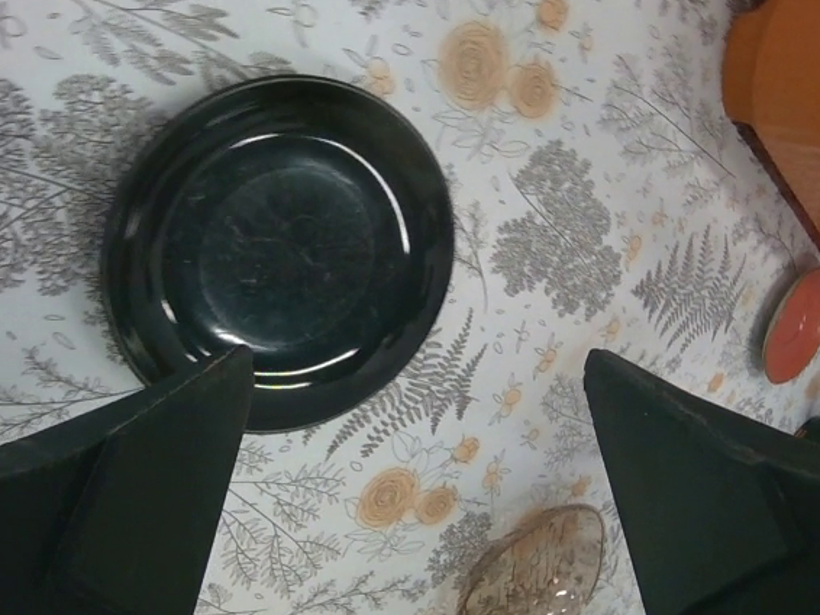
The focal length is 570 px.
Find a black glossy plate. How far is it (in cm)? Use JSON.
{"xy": [281, 226], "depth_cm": 23.9}
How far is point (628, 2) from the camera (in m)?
0.309
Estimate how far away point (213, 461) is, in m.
0.124
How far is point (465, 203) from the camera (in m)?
0.292
